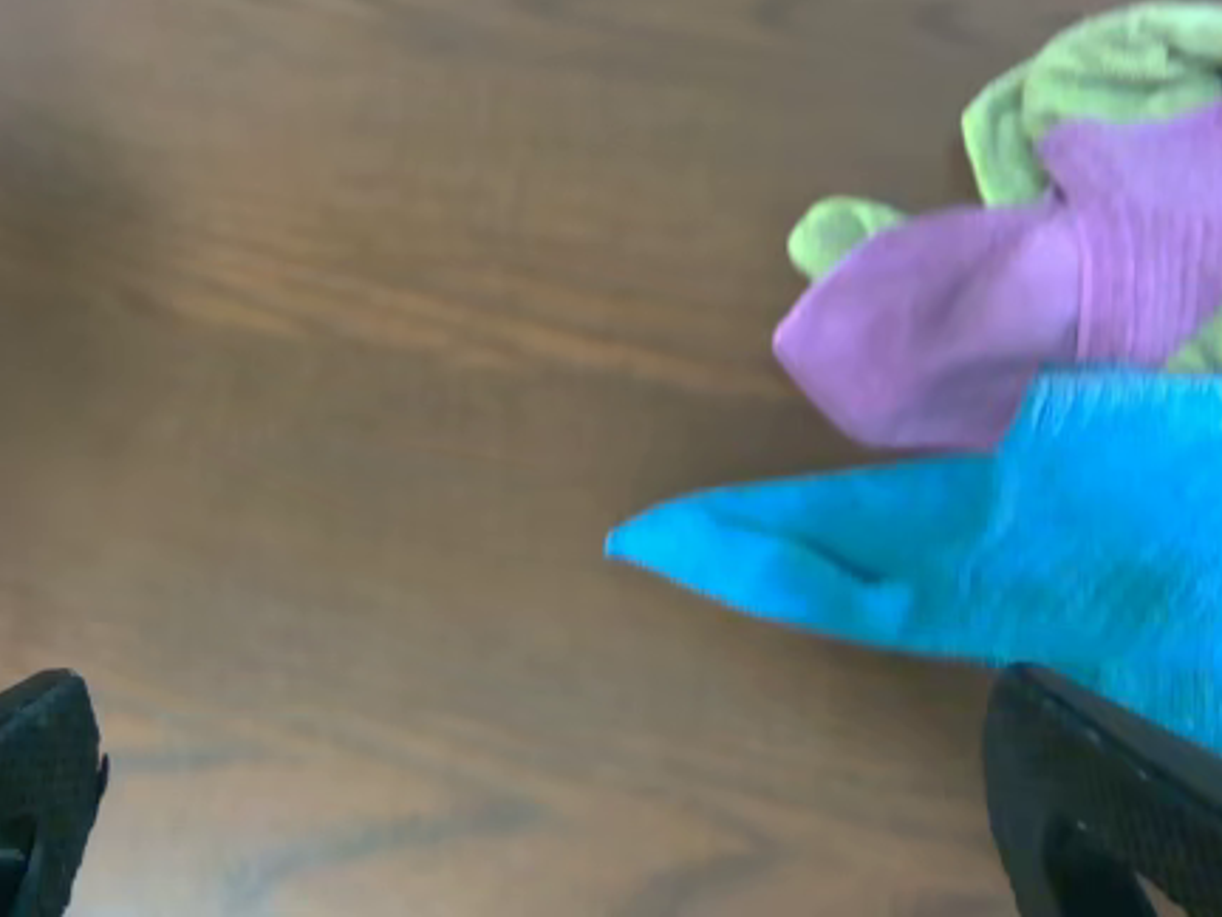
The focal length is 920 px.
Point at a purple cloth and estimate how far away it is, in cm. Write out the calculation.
Position in the image: (977, 295)
Edges: (1056, 132), (1178, 346)
Size in the image = sqrt((1178 - 1056)^2 + (346 - 132)^2) = 246 px
True size ≈ 10.2 cm
Depth = focal length * true size / size in the image = 920 * 10.2 / 246 = 38.1 cm
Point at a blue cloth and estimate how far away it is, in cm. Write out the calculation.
Position in the image: (1172, 550)
Edges: (1009, 660), (1098, 371)
Size in the image = sqrt((1098 - 1009)^2 + (660 - 371)^2) = 302 px
True size ≈ 11.1 cm
Depth = focal length * true size / size in the image = 920 * 11.1 / 302 = 33.8 cm
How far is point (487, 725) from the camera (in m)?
0.342
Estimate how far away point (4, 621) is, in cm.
36.5
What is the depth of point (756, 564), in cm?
33.9
